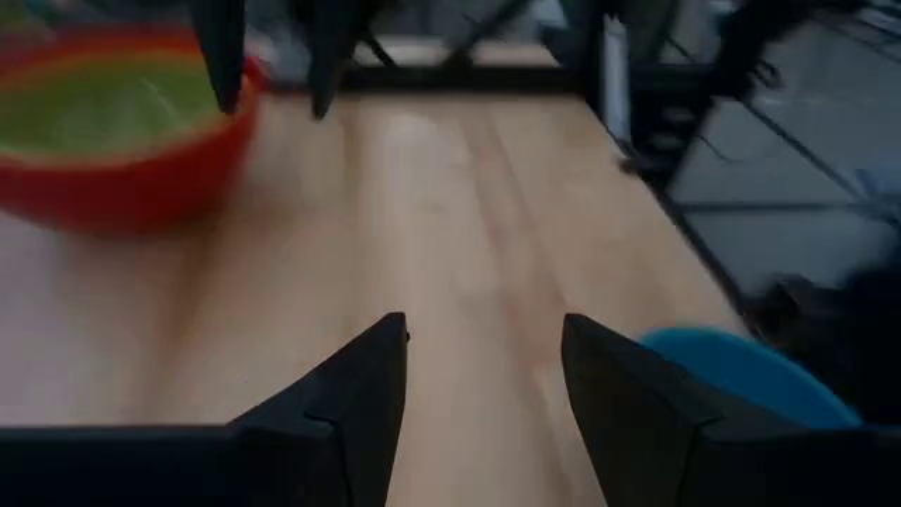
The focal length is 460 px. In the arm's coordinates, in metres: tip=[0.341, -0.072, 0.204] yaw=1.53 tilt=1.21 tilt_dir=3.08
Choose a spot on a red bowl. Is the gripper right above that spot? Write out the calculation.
Red bowl: at (89, 196)
Going straight down, the gripper lands: below the image
Offset right in the image ≈ -0.265 m
Offset up in the image ≈ 0.200 m
Image right, in the arm's axes = (cos(yaw), sin(yaw)) = (cos(1.53), sin(1.53)) = (0.041, 0.999)
Image up, in the arm's axes = (-sin(yaw), cos(yaw)) = (-0.999, 0.041)
Move = offset right × image right + offset up × image up = -0.265 × (0.041, 0.999) + 0.200 × (-0.999, 0.041) = (-0.211, -0.257) m
Target = tip + move = (0.341, -0.072) + (-0.211, -0.257) = (0.130, -0.329) m
Length of the move = √((-0.211)² + (-0.257)²) = 0.333 m
Lined up (within 0.02 m)? 0.333 ≥ 0.02, so no
